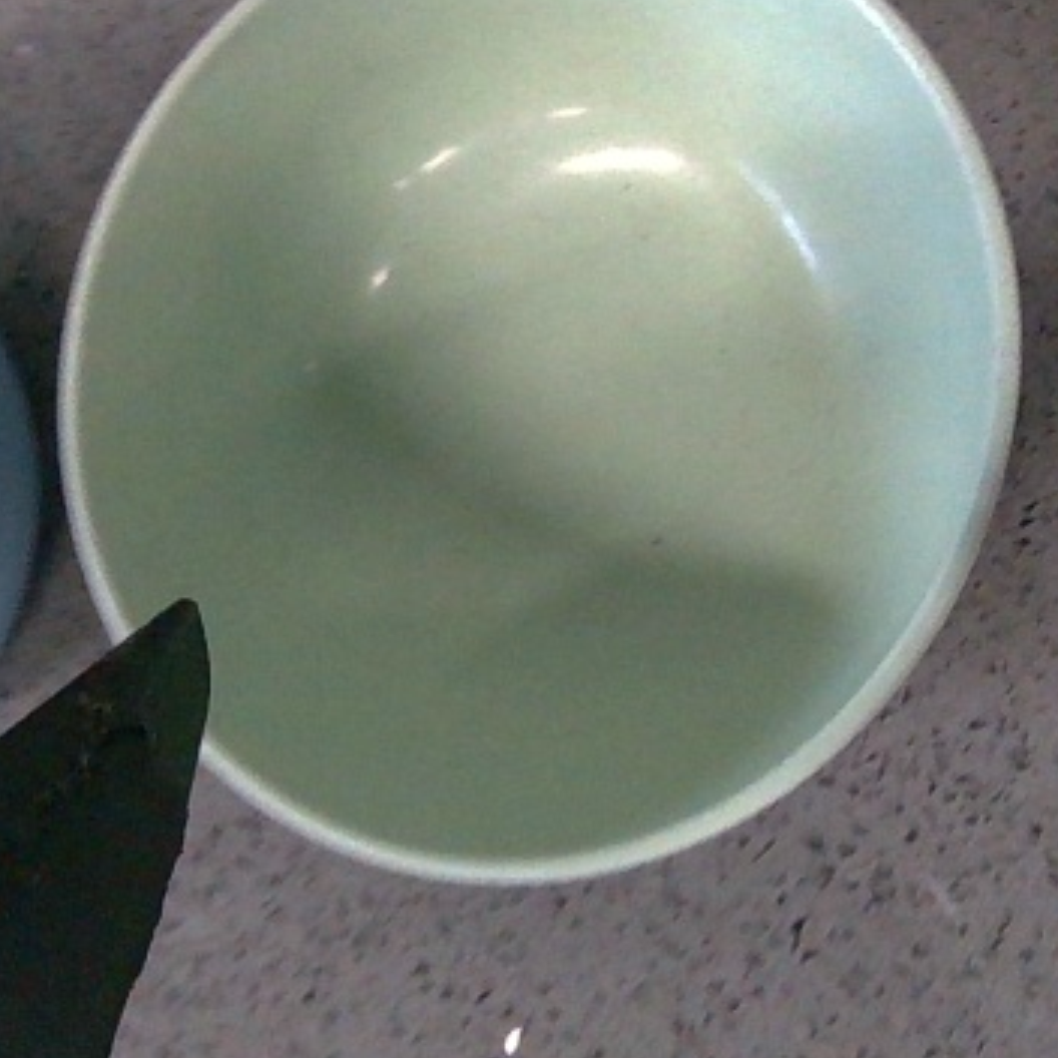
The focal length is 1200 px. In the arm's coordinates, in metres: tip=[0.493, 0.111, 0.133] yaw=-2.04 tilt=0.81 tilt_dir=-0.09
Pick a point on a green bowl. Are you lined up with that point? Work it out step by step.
Green bowl: at (542, 335)
Spot straight below the gripper: (820, 632)
Error right in the image ≈ -0.050 m
Error up in the image ≈ 0.051 m
Image right, in the arm's axes = (cos(yaw), sin(yaw)) = (cos(-2.04), sin(-2.04)) = (-0.452, -0.892)
Image up, in the arm's axes = (-sin(yaw), cos(yaw)) = (0.892, -0.452)
Move = error right · image right + error up · image up = -0.050 · (-0.452, -0.892) + 0.051 · (0.892, -0.452) = (0.068, 0.022) m
Target = tip + move = (0.493, 0.111) + (0.068, 0.022) = (0.561, 0.133) m
Length of the move = √(0.068² + 0.022²) = 0.071 m
Lined up (within 0.02 m)? 0.071 ≥ 0.02, so no
